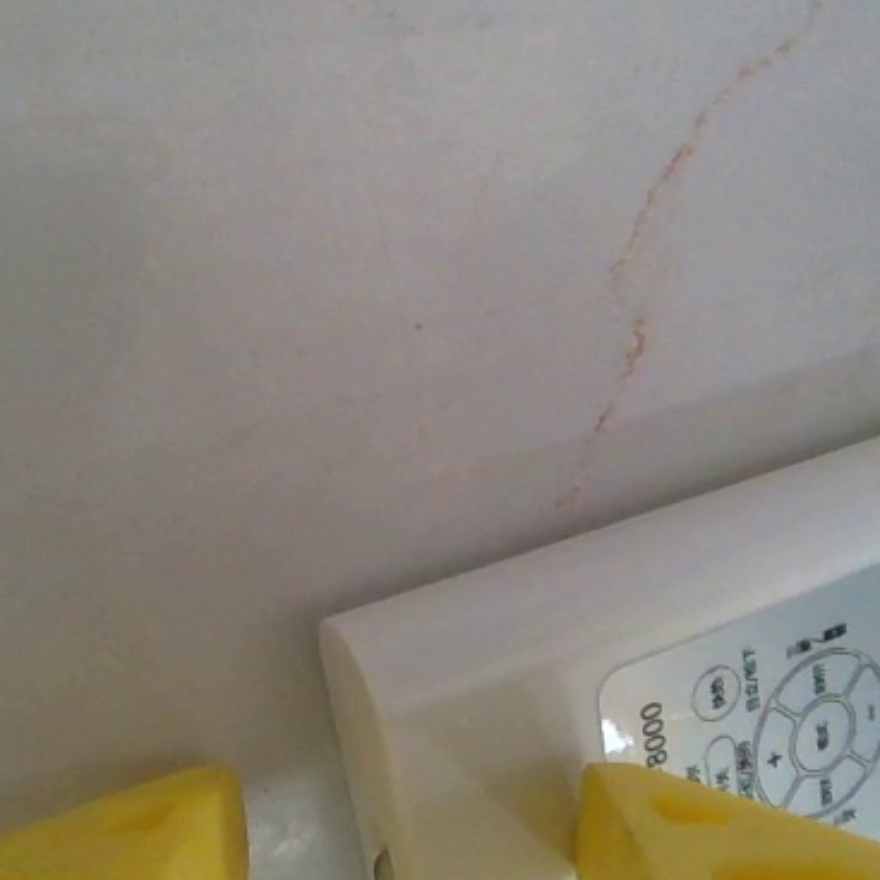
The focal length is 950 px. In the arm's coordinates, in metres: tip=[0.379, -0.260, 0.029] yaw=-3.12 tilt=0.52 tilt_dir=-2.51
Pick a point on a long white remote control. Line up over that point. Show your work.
Long white remote control: at (876, 636)
Going straight down, the gripper lands at: (410, 812)
Error right in the picture ≈ 0.053 m
Error up in the picture ≈ 0.012 m
Picture right, in the arm's axes = (cos(yaw), sin(yaw)) = (cos(-3.12), sin(-3.12)) = (-1.000, -0.022)
Picture up, in the arm's axes = (-sin(yaw), cos(yaw)) = (0.022, -1.000)
Move = error right × picture right + error up × picture up = 0.053 × (-1.000, -0.022) + 0.012 × (0.022, -1.000) = (-0.053, -0.013) m
New position = tip + move = (0.379, -0.260) + (-0.053, -0.013) = (0.326, -0.273) m
Length of the move = √((-0.053)² + (-0.013)²) = 0.055 m
Lined up before the move (within 0.02 m)? 0.055 ≥ 0.02, so no
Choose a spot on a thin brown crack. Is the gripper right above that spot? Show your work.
Thin brown crack: at (619, 276)
Going straight down, the gripper lands at: (410, 812)
Error right in the picture ≈ 0.029 m
Error up in the picture ≈ 0.052 m
Picture right, in the arm's axes = (cos(yaw), sin(yaw)) = (cos(-3.12), sin(-3.12)) = (-1.000, -0.022)
Picture up, in the arm's axes = (-sin(yaw), cos(yaw)) = (0.022, -1.000)
Move = error right × picture right + error up × picture up = 0.029 × (-1.000, -0.022) + 0.052 × (0.022, -1.000) = (-0.028, -0.053) m
New position = tip + move = (0.379, -0.260) + (-0.028, -0.053) = (0.351, -0.313) m
Length of the move = √((-0.028)² + (-0.053)²) = 0.060 m
Lined up (within 0.02 m)? 0.060 ≥ 0.02, so no
